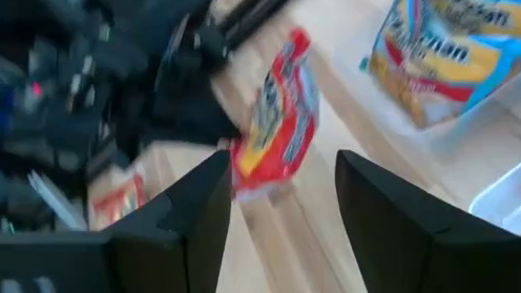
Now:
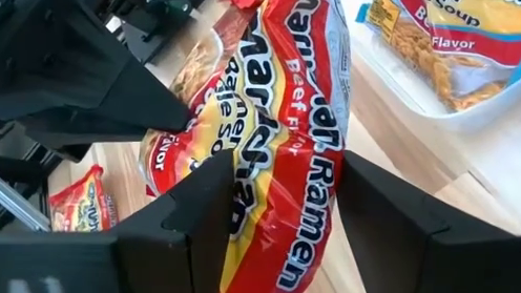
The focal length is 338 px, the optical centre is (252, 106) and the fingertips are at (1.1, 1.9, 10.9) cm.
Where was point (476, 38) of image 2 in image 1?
[436, 84]
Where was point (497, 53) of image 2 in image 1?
[450, 94]
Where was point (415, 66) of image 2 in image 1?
[399, 102]
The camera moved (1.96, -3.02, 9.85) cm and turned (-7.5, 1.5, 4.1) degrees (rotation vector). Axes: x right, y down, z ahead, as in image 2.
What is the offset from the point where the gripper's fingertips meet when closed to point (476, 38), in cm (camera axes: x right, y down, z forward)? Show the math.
Same point in image 1: (436, 84)
Lens distortion: small
Corrected for the turn = (436, 84) rotated by (7.5, -1.5, -4.1) degrees = (425, 27)
Parallax in x = 425 - 476 = -51 px
Pixels from centre = 425 - 252 = 173 px
Depth = (focal length × move right - pixels from centre × move ahead) / parallax = (338 × 1.96 - 173 × 9.85) / (-51) = (662.48 - 1704.05) / (-51) = -1041.57 / (-51) = 20.4 cm
Right of the camera ≈ 13.7 cm
Down from the camera ≈ -4.2 cm
From the fingertips = (right, down, depth) - fingertips = (13.7, -4.2, 20.4) - (1.1, 1.9, 10.9) = (12.6, -6.1, 9.5) cm
Between the fingers? no
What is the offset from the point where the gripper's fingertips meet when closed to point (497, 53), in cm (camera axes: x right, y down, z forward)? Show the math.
Same point in image 1: (450, 94)
Lens distortion: small
Corrected for the turn = (450, 94) rotated by (7.5, -1.5, -4.1) degrees = (438, 36)
Parallax in x = 438 - 497 = -59 px
Pixels from centre = 438 - 252 = 186 px
Depth = (focal length × move right - pixels from centre × move ahead) / parallax = (338 × 1.96 - 186 × 9.85) / (-59) = (662.48 - 1832.1) / (-59) = -1169.62 / (-59) = 19.8 cm
Right of the camera ≈ 14.5 cm
Down from the camera ≈ -3.2 cm
From the fingertips = (right, down, depth) - fingertips = (14.5, -3.2, 19.8) - (1.1, 1.9, 10.9) = (13.4, -5.1, 8.9) cm
Between the fingers? no
